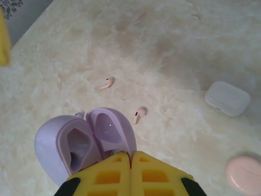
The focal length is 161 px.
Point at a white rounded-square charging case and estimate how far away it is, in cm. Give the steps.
Position in the image: (227, 98)
Edges: (220, 110), (234, 86)
Apparent size = sqrt((234 - 220)^2 + (110 - 86)^2) = 28 px
Real size ≈ 4.4 cm
Distance = focal length * real size / apparent size = 161 * 4.4 / 28 = 25.3 cm
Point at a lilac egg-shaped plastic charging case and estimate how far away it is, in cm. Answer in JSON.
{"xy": [67, 143], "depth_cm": 7.2}
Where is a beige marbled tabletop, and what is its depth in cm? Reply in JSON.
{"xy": [183, 45], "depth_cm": 33.1}
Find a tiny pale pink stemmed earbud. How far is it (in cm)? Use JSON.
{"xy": [139, 114], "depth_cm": 29.9}
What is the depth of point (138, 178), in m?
0.063
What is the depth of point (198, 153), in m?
0.251
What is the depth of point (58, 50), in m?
0.459
